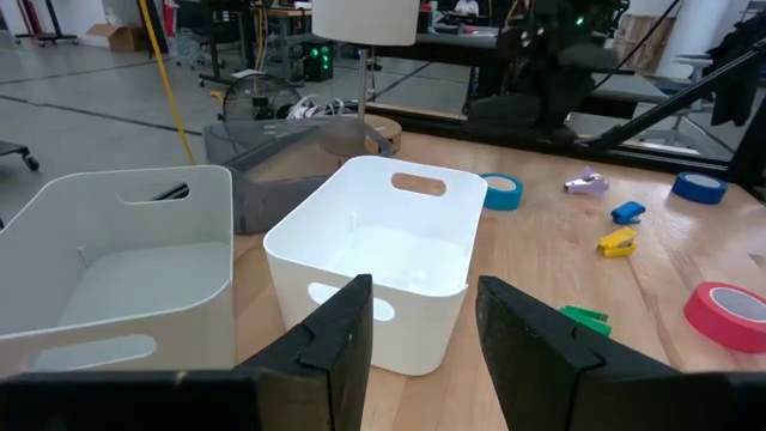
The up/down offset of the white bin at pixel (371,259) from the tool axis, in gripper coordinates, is 111 millimeters down.
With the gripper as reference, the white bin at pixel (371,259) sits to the left.
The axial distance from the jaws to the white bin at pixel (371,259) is 249 millimeters.
